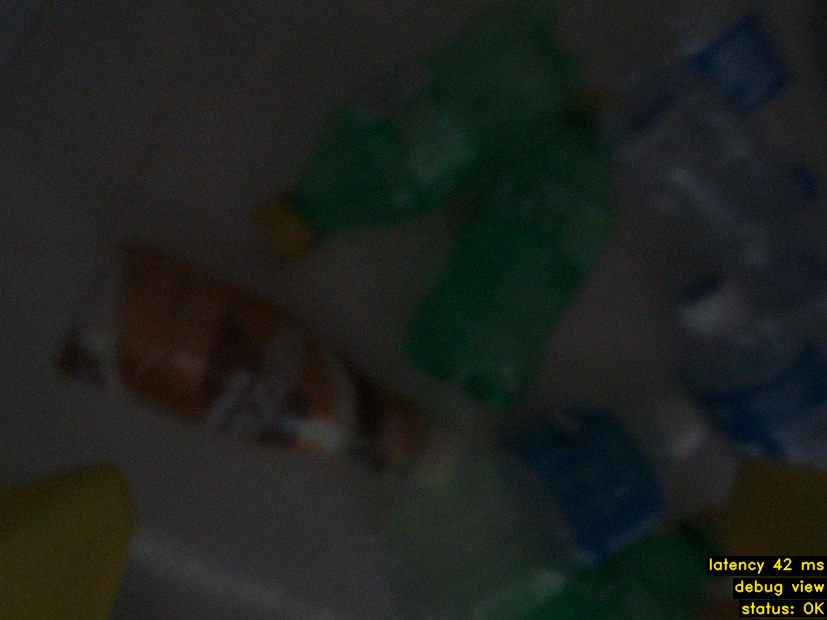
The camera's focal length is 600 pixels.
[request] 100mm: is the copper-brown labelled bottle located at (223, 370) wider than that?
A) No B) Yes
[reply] A
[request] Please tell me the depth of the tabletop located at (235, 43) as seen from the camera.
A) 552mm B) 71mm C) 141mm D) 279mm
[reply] D
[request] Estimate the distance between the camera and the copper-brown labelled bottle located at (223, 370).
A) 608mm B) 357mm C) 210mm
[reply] C
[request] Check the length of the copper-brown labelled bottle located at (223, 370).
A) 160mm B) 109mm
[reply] A
